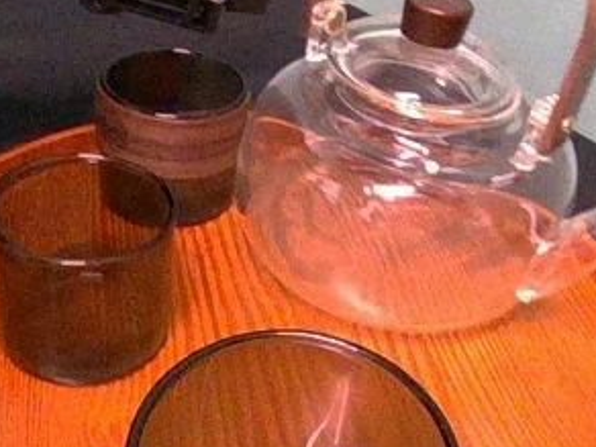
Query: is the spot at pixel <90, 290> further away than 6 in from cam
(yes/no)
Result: Yes
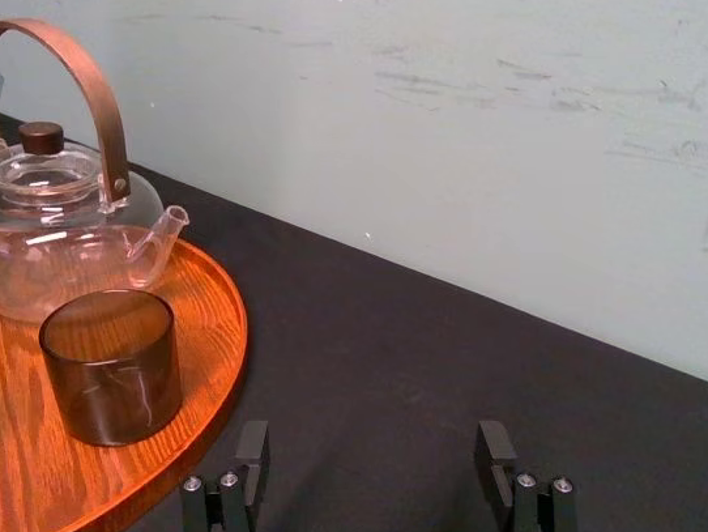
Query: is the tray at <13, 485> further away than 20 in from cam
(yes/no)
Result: No
